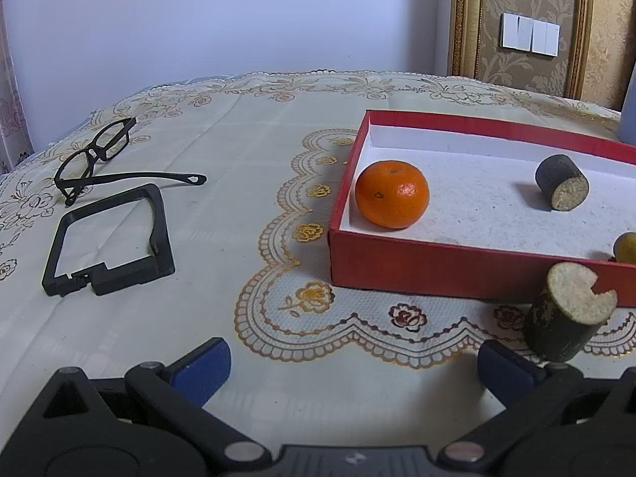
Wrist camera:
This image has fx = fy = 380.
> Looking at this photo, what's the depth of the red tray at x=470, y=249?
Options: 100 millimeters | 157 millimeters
157 millimeters
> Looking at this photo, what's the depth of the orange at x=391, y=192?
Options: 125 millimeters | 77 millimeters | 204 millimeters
204 millimeters
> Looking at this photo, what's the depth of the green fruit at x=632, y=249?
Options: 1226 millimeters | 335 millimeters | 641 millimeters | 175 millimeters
175 millimeters
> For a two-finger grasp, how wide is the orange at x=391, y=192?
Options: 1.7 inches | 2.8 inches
1.7 inches
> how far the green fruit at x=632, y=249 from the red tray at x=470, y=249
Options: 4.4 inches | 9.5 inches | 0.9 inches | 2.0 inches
4.4 inches
